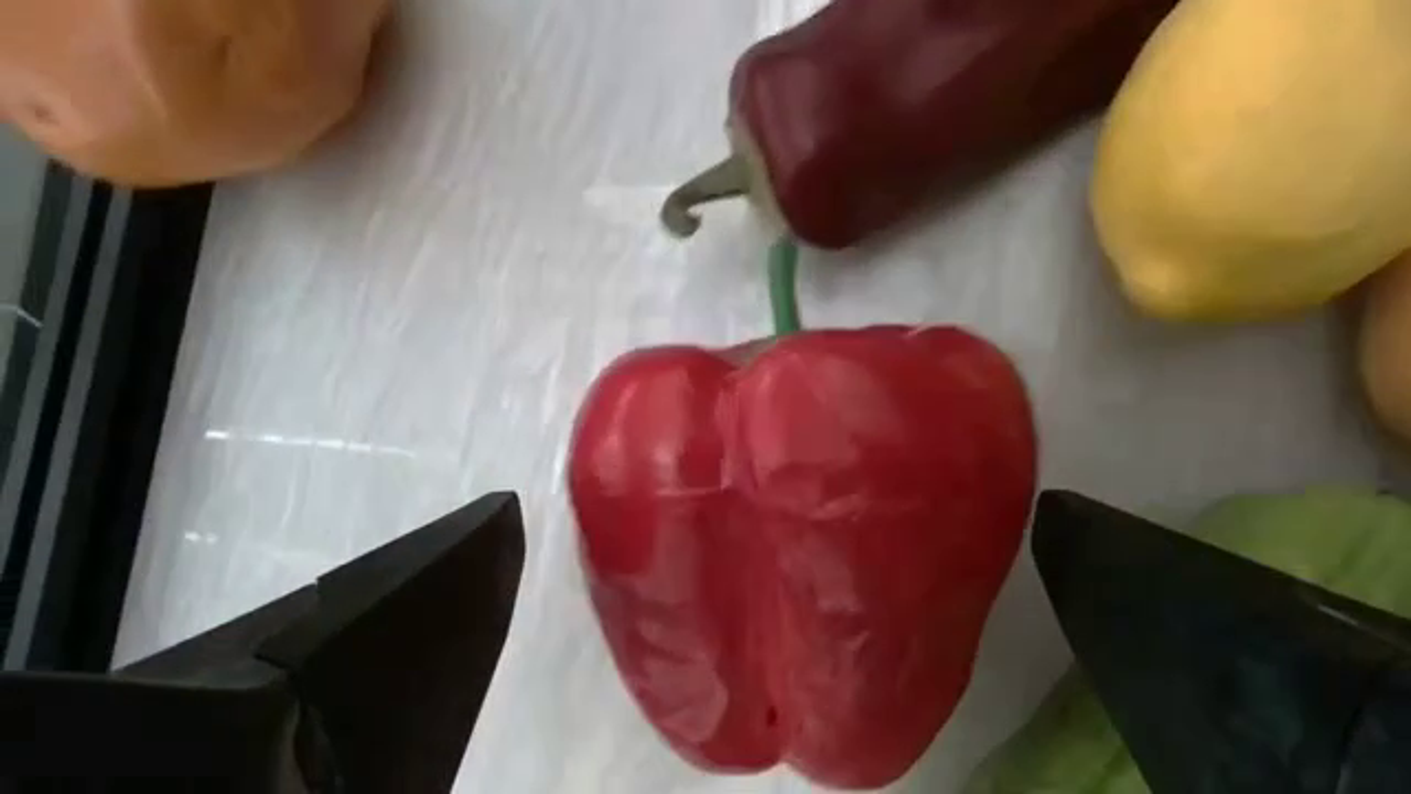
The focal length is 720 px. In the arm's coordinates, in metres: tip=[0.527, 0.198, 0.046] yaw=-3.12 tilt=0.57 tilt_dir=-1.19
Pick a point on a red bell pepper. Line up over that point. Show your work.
Red bell pepper: pixel (805, 541)
Going straight down, the gripper lands at: (778, 528)
Offset right in the picture: about 0.006 m
Offset up in the picture: about -0.002 m
Picture right, in the arm's axes = (cos(yaw), sin(yaw)) = (cos(-3.12), sin(-3.12)) = (-1.000, -0.022)
Picture up, in the arm's axes = (-sin(yaw), cos(yaw)) = (0.022, -1.000)
Move = offset right * picture right + offset up * picture up = 0.006 * (-1.000, -0.022) + (-0.002) * (0.022, -1.000) = (-0.006, 0.002) m
New position = tip + move = (0.527, 0.198) + (-0.006, 0.002) = (0.521, 0.200) m
Length of the move = sqrt((-0.006)^2 + 0.002^2) = 0.006 m
Lined up before moving (within 0.02 m)? 0.006 < 0.02, so yes
